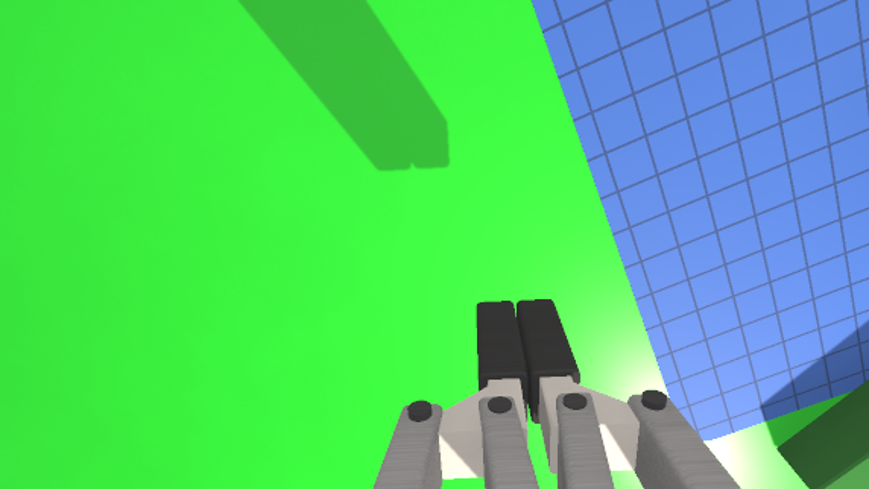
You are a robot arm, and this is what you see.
What lateral and vertical jog brings the TCP onto the line toward the spot at pixel (602, 113)? (Unit: mm) No need to be exact. Return JSON. Count right and down as positive.
Answer: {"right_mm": 30, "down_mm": -55}
Is the spot at pixel (175, 486) still farther away than 60 mm along the line the tool tip is pointing? Return JSON.
Answer: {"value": false}
Say whether the arm needs to shift left or right to align with the spot at pixel (808, 369). Return JSON.
Answer: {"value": "right"}
Could you tell me how far to the left or right the spot at pixel (175, 486) is from the fingers? (Unit: mm) No need to be exact. Return JSON. Use signs: + is right.
Answer: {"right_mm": -137}
What advance is still needed to bring the fingertips level with the spot at pixel (808, 369)? (Unit: mm) No need to be exact. Return JSON.
Answer: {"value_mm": 39}
